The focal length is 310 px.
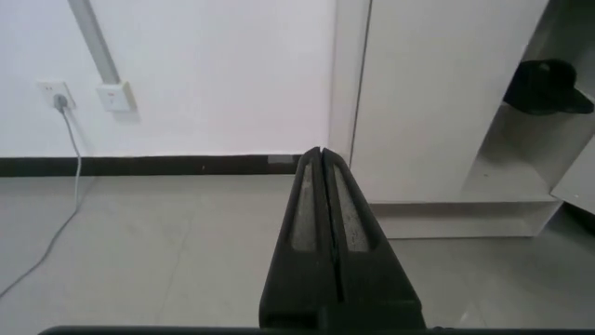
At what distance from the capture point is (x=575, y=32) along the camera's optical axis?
0.67 m

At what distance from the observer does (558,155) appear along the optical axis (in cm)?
70.4

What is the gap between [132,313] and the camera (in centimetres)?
67.1

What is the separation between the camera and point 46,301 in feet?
2.28

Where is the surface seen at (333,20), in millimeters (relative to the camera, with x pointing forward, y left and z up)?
(731, -96, 360)

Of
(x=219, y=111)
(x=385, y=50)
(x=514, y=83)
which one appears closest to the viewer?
(x=385, y=50)

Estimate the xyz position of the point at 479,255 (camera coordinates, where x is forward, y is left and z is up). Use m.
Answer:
(0.779, -0.482, -0.219)

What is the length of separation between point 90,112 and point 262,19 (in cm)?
55.9

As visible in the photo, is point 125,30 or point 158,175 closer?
point 125,30

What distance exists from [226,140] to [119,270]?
1.462 feet

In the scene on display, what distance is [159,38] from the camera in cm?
75.6

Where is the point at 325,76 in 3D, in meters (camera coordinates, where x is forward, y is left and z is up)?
(0.817, -0.087, 0.252)

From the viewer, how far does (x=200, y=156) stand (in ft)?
3.14

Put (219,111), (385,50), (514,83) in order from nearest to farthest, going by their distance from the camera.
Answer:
(385,50) → (514,83) → (219,111)

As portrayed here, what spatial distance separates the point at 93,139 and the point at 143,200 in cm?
24.2

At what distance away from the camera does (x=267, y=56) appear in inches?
30.84

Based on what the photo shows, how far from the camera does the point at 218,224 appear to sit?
2.785 ft

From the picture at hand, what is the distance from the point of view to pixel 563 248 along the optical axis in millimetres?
792

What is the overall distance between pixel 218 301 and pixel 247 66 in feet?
1.91

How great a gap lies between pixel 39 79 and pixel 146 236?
19.94 inches

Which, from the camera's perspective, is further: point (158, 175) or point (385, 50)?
point (158, 175)

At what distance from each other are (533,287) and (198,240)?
837 mm

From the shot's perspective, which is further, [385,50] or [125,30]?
[125,30]
